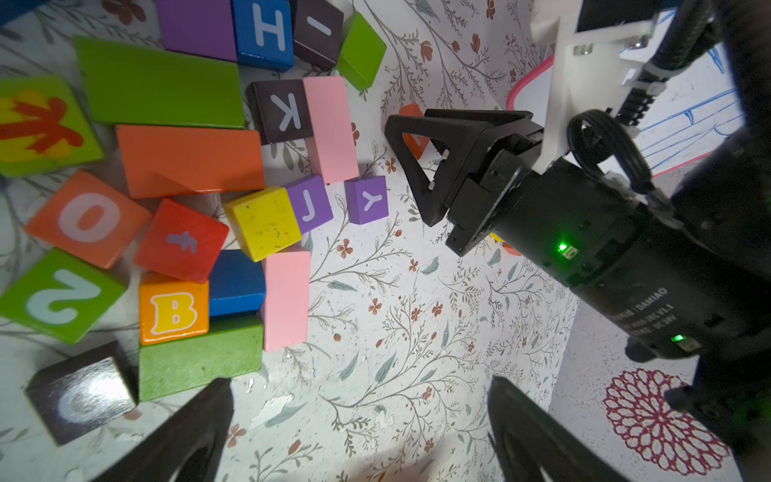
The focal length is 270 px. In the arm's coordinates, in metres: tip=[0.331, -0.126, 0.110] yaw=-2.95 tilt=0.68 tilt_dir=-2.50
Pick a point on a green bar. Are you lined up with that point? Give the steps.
Green bar: at (145, 86)
Spot straight below the gripper: (278, 300)
Error right in the picture ≈ -0.052 m
Error up in the picture ≈ 0.108 m
Picture right, in the arm's axes = (cos(yaw), sin(yaw)) = (cos(-2.95), sin(-2.95)) = (-0.982, -0.190)
Picture up, in the arm's axes = (-sin(yaw), cos(yaw)) = (0.190, -0.982)
Move = error right × picture right + error up × picture up = -0.052 × (-0.982, -0.190) + 0.108 × (0.190, -0.982) = (0.072, -0.096) m
New position = tip + move = (0.331, -0.126) + (0.072, -0.096) = (0.403, -0.222) m
Distance to move = √(0.072² + (-0.096)²) = 0.120 m
Lined up (within 0.02 m)? 0.120 ≥ 0.02, so no
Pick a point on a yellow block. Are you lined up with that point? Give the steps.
Yellow block: at (261, 215)
Spot straight below the gripper: (278, 300)
Error right in the picture ≈ -0.011 m
Error up in the picture ≈ 0.053 m
Picture right, in the arm's axes = (cos(yaw), sin(yaw)) = (cos(-2.95), sin(-2.95)) = (-0.982, -0.190)
Picture up, in the arm's axes = (-sin(yaw), cos(yaw)) = (0.190, -0.982)
Move = error right × picture right + error up × picture up = -0.011 × (-0.982, -0.190) + 0.053 × (0.190, -0.982) = (0.021, -0.050) m
New position = tip + move = (0.331, -0.126) + (0.021, -0.050) = (0.352, -0.176) m
Distance to move = √(0.021² + (-0.050)²) = 0.054 m
Lined up (within 0.02 m)? 0.054 ≥ 0.02, so no
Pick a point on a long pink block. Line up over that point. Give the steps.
Long pink block: at (330, 144)
Spot straight below the gripper: (278, 300)
Error right in the picture ≈ 0.038 m
Error up in the picture ≈ 0.091 m
Picture right, in the arm's axes = (cos(yaw), sin(yaw)) = (cos(-2.95), sin(-2.95)) = (-0.982, -0.190)
Picture up, in the arm's axes = (-sin(yaw), cos(yaw)) = (0.190, -0.982)
Move = error right × picture right + error up × picture up = 0.038 × (-0.982, -0.190) + 0.091 × (0.190, -0.982) = (-0.020, -0.097) m
New position = tip + move = (0.331, -0.126) + (-0.020, -0.097) = (0.311, -0.223) m
Distance to move = √((-0.020)² + (-0.097)²) = 0.099 m
Lined up before the move (within 0.02 m)? 0.099 ≥ 0.02, so no
